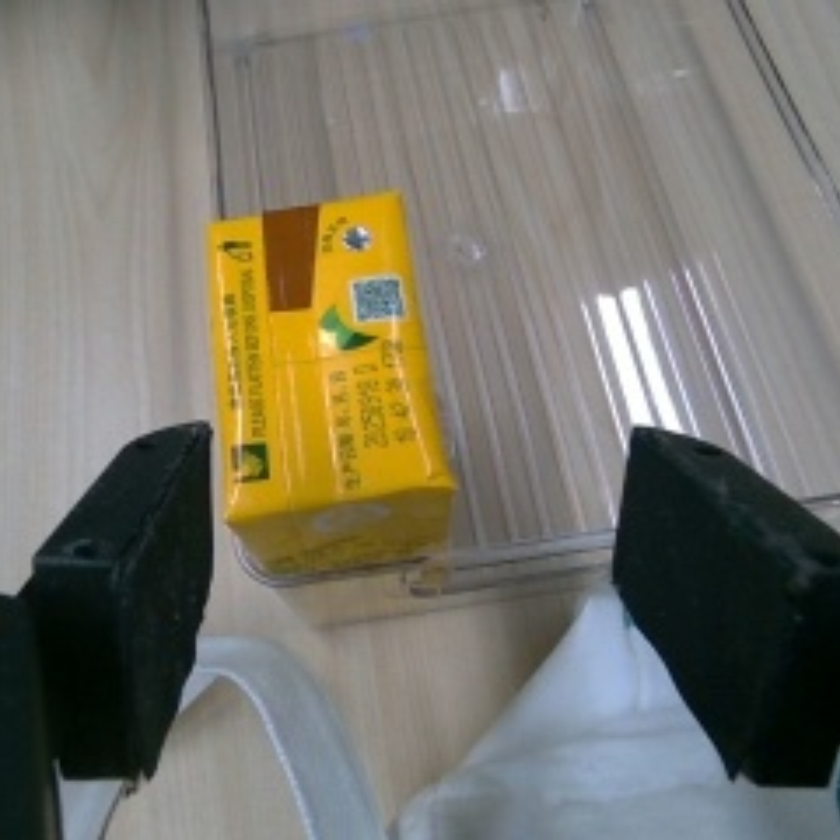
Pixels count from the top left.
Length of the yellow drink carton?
7.3cm
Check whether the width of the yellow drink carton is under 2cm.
No
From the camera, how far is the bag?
17.0cm
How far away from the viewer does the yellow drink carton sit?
13.7cm
